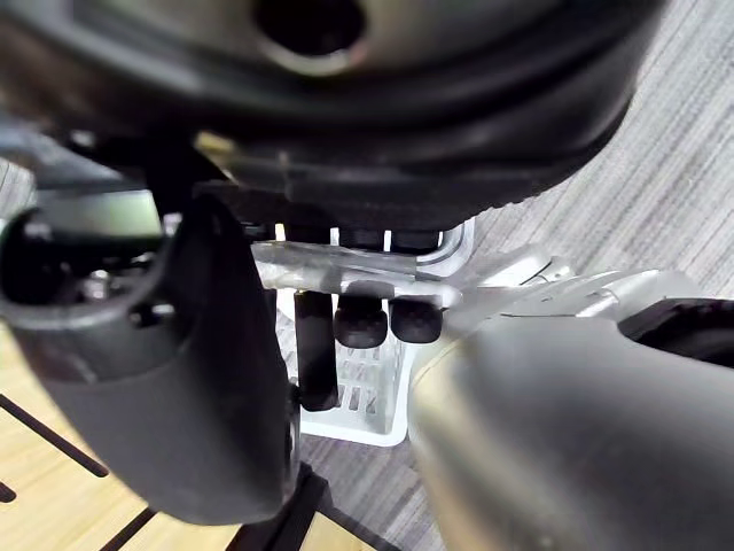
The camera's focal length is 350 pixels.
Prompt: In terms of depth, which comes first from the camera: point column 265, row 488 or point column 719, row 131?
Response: point column 265, row 488

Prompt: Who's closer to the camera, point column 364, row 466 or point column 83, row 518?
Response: point column 83, row 518

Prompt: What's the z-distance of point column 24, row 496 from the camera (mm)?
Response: approx. 349 mm

